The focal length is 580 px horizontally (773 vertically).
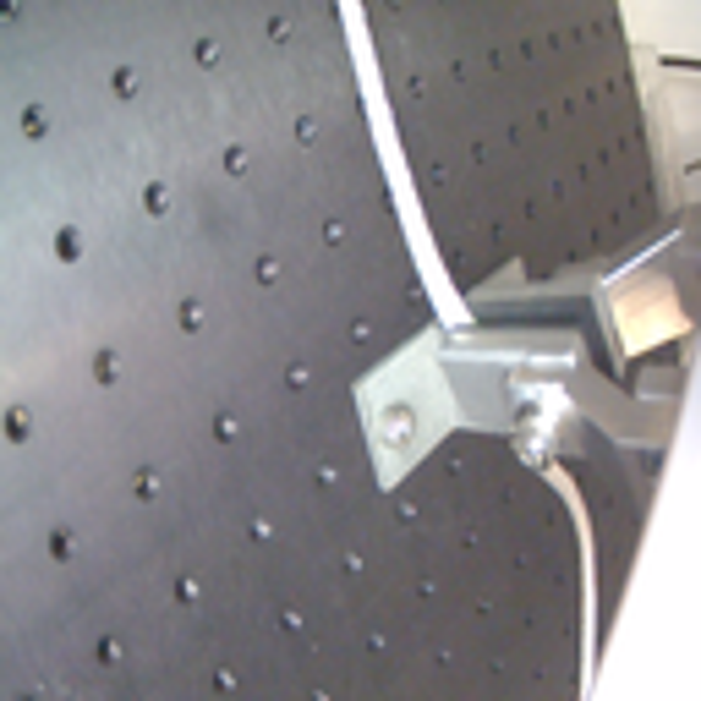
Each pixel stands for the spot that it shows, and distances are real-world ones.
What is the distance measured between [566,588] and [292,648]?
5.70 inches

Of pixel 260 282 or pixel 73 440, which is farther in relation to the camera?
pixel 260 282

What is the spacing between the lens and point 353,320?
0.186 m

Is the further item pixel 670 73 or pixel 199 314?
pixel 670 73

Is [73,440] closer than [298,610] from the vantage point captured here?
Yes

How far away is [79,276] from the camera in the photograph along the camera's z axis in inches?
5.27

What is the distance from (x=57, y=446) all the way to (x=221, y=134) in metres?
0.077

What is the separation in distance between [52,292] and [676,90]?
35.7cm

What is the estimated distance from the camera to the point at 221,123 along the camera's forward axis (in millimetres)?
156

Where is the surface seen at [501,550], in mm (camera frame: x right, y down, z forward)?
(61, 59, 223)

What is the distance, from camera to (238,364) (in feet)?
0.523

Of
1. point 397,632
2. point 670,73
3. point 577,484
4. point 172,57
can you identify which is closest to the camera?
point 172,57

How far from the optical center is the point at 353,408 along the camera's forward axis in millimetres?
182

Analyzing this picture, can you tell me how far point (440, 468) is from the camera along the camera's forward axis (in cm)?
20.3

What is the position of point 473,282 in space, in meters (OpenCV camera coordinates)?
(0.047, -0.020, 0.213)

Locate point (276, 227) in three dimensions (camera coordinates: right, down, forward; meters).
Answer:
(-0.020, -0.028, 0.167)

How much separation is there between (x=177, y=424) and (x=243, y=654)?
5.4 cm

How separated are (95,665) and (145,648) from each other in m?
0.014

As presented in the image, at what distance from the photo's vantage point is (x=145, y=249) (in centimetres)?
14.4

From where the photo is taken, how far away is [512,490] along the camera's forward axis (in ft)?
0.741

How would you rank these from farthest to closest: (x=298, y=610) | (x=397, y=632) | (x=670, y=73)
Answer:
(x=670, y=73) → (x=397, y=632) → (x=298, y=610)

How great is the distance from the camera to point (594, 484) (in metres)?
0.264

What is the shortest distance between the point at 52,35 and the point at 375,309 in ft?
0.374
